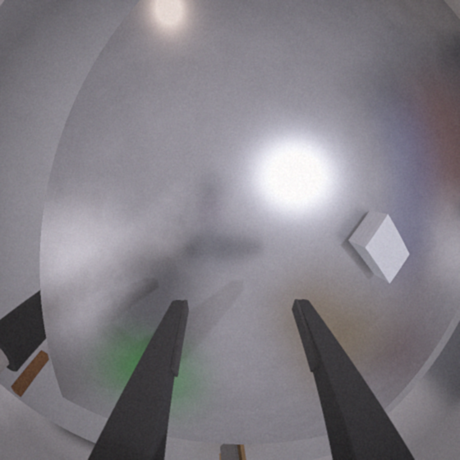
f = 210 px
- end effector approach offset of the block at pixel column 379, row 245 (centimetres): 4.3
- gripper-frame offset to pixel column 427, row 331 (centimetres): 36.6 right; 18.5 down; 3.6 forward
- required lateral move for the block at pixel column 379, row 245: right
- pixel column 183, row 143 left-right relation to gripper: left
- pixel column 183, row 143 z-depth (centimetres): 14.4
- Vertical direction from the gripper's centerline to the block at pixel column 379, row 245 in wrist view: up
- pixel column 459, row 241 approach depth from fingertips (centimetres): 8.1
